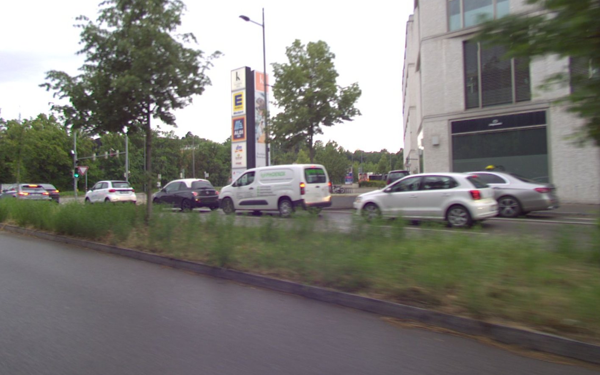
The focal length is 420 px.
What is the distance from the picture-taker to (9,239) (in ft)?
35.7

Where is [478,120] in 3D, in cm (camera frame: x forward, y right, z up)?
(2050, 833, 306)

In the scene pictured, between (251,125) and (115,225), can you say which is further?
(251,125)

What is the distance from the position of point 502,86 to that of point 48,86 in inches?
746

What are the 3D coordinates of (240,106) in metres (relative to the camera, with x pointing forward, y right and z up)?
(31.28, -4.46, 5.90)

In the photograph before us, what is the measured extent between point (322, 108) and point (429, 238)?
1190 cm

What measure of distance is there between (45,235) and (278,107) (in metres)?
12.1

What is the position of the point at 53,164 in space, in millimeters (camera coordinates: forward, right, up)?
(64682, -39698, 3523)

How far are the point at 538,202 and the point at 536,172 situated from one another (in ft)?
23.3

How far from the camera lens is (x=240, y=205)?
15727 mm

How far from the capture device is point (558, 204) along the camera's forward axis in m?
13.0

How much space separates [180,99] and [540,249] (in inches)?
317

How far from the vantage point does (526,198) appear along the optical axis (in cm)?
1303

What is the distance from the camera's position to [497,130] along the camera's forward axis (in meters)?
20.0

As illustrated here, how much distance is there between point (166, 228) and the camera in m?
8.55

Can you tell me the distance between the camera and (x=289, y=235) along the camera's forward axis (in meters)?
8.26

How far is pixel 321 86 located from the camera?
17.9m

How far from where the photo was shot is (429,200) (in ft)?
38.1

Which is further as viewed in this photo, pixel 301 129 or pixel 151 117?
pixel 301 129

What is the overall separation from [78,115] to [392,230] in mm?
7526

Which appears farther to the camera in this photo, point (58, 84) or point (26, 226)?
point (26, 226)

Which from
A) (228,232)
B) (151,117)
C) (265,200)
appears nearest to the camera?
(228,232)

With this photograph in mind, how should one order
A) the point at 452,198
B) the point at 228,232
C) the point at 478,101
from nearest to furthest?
the point at 228,232 < the point at 452,198 < the point at 478,101
